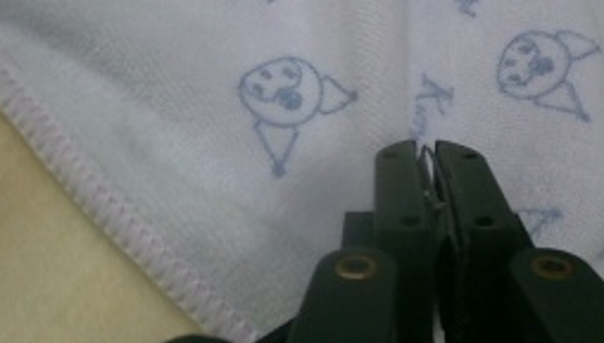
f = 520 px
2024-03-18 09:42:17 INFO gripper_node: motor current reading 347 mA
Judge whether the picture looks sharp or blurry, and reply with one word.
Blurry

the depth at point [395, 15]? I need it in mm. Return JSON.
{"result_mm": 142}

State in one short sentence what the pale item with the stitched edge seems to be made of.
It seems to be made of soft woven fabric.

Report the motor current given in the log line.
347 mA

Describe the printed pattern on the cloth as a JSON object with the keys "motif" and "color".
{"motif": "cartoon animal faces", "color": "blue"}

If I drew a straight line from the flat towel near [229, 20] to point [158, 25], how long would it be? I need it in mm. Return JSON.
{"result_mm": 18}

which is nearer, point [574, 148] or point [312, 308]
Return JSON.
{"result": "point [312, 308]"}

